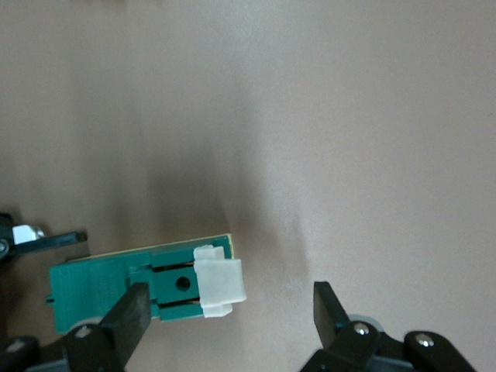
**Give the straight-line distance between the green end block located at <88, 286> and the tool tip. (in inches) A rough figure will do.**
About 4 in from the green end block located at <88, 286>.

